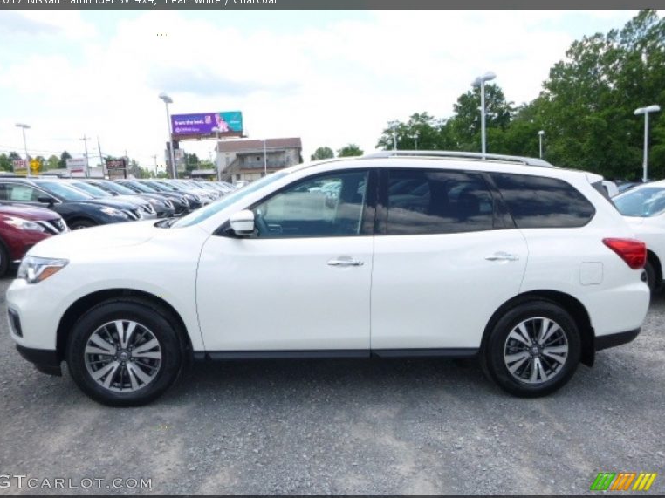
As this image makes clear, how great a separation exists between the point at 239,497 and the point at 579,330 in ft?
9.10

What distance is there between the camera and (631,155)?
33.6 m

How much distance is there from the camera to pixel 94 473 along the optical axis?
2847mm

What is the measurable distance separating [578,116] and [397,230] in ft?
133

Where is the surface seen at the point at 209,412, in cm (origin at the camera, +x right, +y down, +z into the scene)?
(-90, 119, 355)

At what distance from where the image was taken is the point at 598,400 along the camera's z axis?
376 centimetres

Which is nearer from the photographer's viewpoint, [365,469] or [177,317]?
[365,469]

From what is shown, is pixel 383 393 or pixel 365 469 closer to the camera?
pixel 365 469

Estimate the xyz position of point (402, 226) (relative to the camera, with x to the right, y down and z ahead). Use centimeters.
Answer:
(52, -17, 362)

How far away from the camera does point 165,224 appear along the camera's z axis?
4.07m

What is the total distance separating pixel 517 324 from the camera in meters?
3.64

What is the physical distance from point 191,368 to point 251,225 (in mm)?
1622

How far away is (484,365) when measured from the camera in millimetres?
3729

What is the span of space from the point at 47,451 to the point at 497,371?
3.11 metres

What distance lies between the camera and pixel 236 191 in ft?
13.5

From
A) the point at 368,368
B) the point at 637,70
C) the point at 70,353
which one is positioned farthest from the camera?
the point at 637,70

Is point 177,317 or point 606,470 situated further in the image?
point 177,317

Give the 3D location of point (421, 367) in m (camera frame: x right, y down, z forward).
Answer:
(0.80, 1.07, 4.39)

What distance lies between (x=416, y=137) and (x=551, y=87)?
14914 mm

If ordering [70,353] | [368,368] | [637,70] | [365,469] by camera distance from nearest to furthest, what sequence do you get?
[365,469] < [70,353] < [368,368] < [637,70]

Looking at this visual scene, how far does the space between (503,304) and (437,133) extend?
60.5 m

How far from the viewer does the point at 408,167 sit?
3.75 metres

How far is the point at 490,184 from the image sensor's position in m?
3.78
